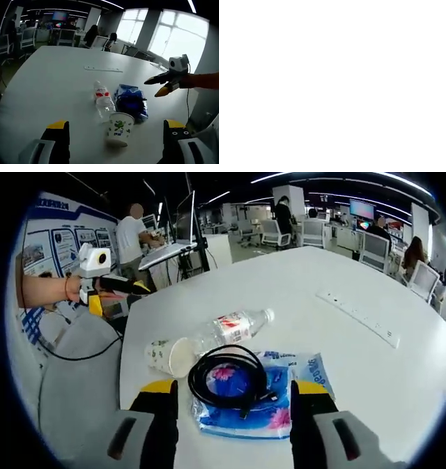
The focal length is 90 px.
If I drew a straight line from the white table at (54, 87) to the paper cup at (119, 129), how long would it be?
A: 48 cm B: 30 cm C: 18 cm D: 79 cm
B: 30 cm
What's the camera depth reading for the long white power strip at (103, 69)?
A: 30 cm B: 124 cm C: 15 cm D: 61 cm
D: 61 cm
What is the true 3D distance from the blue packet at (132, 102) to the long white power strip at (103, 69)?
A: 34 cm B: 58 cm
A: 34 cm
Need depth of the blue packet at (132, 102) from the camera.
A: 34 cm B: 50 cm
A: 34 cm
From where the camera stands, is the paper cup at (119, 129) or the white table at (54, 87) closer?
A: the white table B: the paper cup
B: the paper cup
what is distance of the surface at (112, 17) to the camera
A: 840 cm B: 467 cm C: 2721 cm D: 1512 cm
B: 467 cm
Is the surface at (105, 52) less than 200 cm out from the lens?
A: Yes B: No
A: Yes
